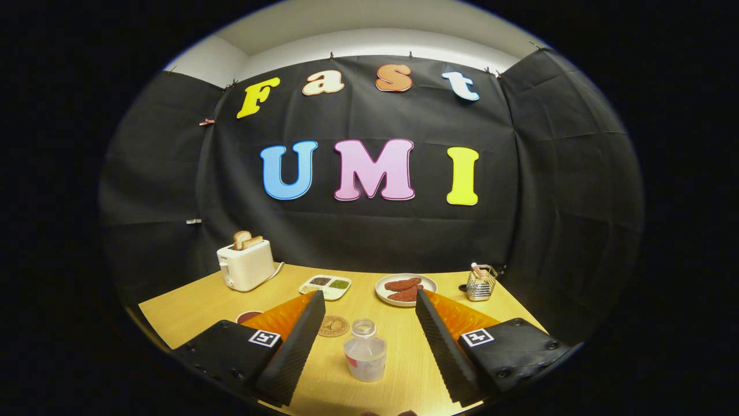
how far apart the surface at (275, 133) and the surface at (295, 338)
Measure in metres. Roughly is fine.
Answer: About 1.06 metres, straight-line.
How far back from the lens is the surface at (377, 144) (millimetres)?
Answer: The surface at (377, 144) sits about 794 millimetres away.
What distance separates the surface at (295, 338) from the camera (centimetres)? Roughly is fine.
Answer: Estimated at 7 centimetres.
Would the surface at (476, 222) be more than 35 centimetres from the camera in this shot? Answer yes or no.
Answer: yes
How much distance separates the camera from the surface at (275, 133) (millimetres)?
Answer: Roughly 819 millimetres from the viewpoint.
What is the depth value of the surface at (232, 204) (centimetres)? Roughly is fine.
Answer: 86 centimetres.
